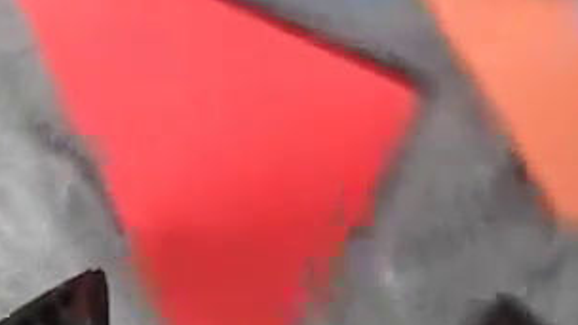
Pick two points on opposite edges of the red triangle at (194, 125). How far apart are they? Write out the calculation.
Actual span: about 4.1 cm
Edge pixels: (102, 168), (349, 55)
Span in pixels = sqrt((349 - 102)^2 + (168 - 55)^2) = 272 px
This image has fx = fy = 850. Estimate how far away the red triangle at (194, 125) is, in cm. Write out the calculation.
Distance from the camera = focal length * actual span / span in pixels = 850 * 4.1 / 272 = 12.8 cm
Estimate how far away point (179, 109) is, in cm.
12.7
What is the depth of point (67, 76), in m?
0.126
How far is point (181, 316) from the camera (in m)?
0.141
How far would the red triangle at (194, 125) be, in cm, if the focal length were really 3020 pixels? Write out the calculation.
Distance from the camera = focal length * actual span / span in pixels = 3020 * 4.1 / 272 = 45.5 cm
